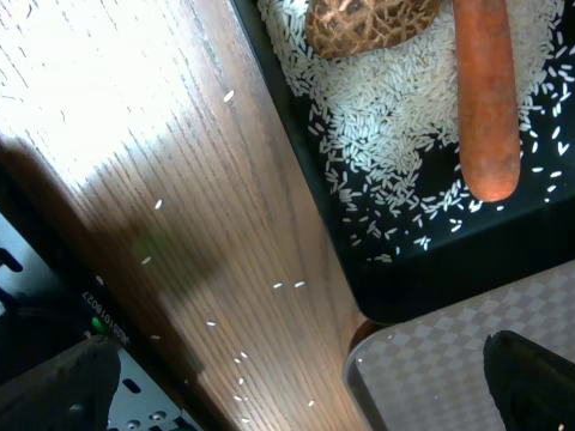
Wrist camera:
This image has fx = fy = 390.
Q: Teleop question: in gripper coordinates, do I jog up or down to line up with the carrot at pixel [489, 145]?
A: up
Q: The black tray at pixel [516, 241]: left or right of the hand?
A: right
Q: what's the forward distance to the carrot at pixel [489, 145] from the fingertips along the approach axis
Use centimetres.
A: 11.4 cm
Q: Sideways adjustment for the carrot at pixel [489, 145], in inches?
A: right: 3.6 in
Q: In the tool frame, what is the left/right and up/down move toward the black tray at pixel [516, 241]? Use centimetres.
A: right: 13.5 cm / down: 4.9 cm
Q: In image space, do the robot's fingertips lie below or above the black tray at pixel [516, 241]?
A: below
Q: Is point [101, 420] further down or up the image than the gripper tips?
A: down
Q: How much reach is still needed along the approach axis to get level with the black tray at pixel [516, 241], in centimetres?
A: 14.2 cm
